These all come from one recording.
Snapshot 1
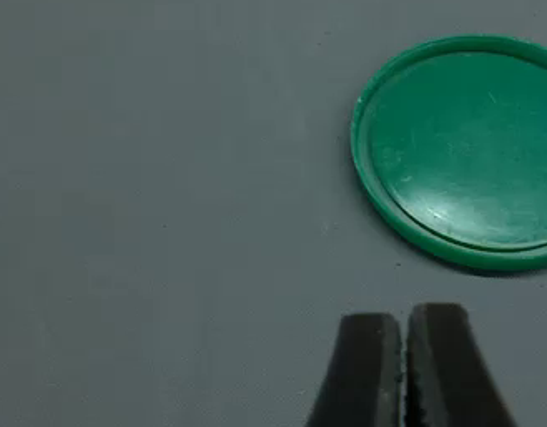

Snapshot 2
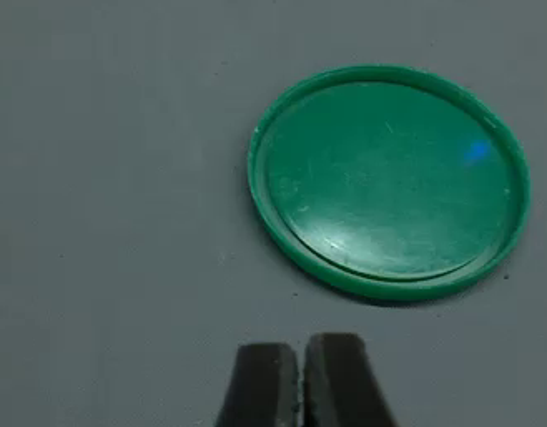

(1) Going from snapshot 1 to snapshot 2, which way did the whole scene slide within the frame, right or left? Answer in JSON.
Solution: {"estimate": "left"}
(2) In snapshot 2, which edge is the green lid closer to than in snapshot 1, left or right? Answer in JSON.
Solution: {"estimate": "left"}
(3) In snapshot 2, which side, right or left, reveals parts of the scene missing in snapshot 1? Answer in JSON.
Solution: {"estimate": "right"}
